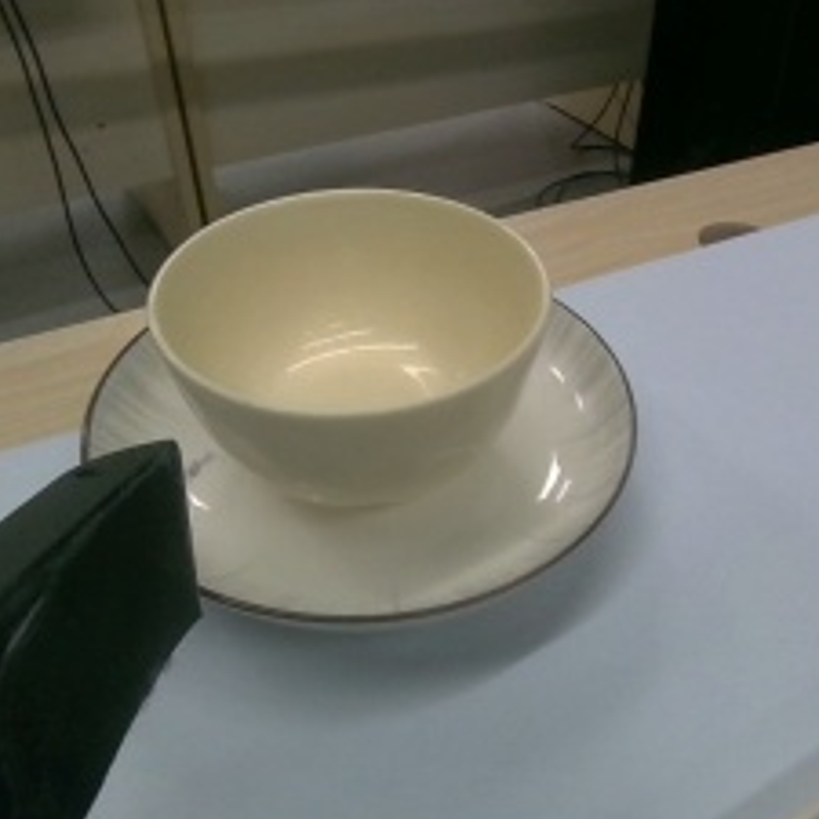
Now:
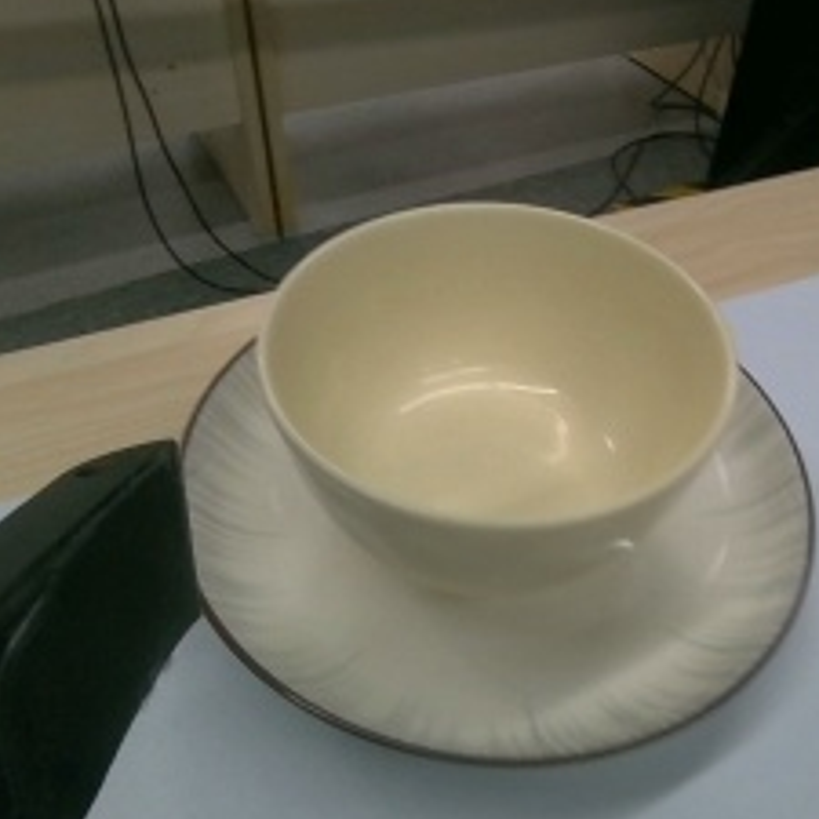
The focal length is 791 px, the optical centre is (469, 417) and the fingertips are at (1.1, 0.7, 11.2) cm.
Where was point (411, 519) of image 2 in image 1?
[277, 418]
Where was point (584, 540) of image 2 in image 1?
[431, 435]
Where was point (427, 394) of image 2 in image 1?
[311, 357]
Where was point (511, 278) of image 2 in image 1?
[373, 247]
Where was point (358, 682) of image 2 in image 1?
[253, 581]
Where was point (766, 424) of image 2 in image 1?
[603, 364]
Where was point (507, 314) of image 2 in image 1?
[373, 280]
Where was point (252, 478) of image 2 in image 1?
[154, 431]
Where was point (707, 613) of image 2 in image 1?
[553, 517]
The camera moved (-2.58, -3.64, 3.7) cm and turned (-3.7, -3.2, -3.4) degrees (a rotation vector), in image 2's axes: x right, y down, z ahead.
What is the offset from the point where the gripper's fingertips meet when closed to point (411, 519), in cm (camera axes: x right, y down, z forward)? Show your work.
In image 1: (277, 418)
Lens distortion: small
With the camera's turn undone = (277, 418) rotated by (3.7, 3.2, 3.4) degrees = (325, 357)
Disparity in y = 357 − 519 = -162 px
Pixels from centre = 357 − 417 = -60 px
Depth = (focal length × move down − pixels from centre × move ahead) / disparity = (791 × (-3.64) − (-60) × 3.7) / (-162) = (-2879.24 − (-222)) / (-162) = -2657.24 / (-162) = 16.4 cm
Right of the camera = (x − centre x) × depth / focal length = (411 − 469) × 16.4 / 791 = -1.2 cm
Down from the camera = (y − centre y) × depth / focal length = (519 − 417) × 16.4 / 791 = 2.1 cm
From the fingertips = (right, down, depth) − fingertips = (-1.2, 2.1, 16.4) − (1.1, 0.7, 11.2) = (-2.3, 1.4, 5.2) cm
Would closing now pinch that exact spot? no
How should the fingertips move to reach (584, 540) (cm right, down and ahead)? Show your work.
In image 1: (431, 435)
Lens distortion: small
With the camera's turn undone = (431, 435) rotated by (3.7, 3.2, 3.4) degrees = (476, 383)
Disparity in y = 383 − 540 = -157 px
Pixels from centre = 383 − 417 = -34 px
Depth = (focal length × move down − pixels from centre × move ahead) / disparity = (791 × (-3.64) − (-34) × 3.7) / (-157) = (-2879.24 − (-125.8)) / (-157) = -2753.44 / (-157) = 17.5 cm
Right of the camera = (x − centre x) × depth / focal length = (584 − 469) × 17.5 / 791 = 2.5 cm
Down from the camera = (y − centre y) × depth / focal length = (540 − 417) × 17.5 / 791 = 2.7 cm
From the fingertips = (right, down, depth) − fingertips = (2.5, 2.7, 17.5) − (1.1, 0.7, 11.2) = (1.4, 2.0, 6.3) cm
Would closing now pinch that exact spot? no
